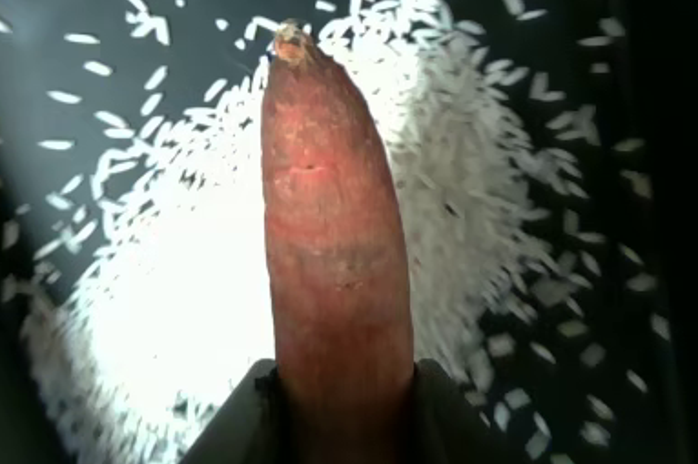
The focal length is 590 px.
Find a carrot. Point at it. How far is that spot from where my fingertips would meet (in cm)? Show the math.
Where the fingertips would meet: pixel (332, 392), depth ≈ 9.5 cm
Carrot: pixel (339, 282), depth ≈ 7.7 cm
Ahead = object depth − fingertip depth = 7.7 − 9.5 = -1.8 cm
Right of the fingertips ≈ 0.1 cm
Down from the fingertips ≈ -2.1 cm
Total distance = √(ahead² + right² + down²) = √((-1.8)² + 0.1² + (-2.1)²) = 2.8 cm
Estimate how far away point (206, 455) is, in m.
0.064
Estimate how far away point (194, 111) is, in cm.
14.0
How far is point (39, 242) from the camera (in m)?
0.142
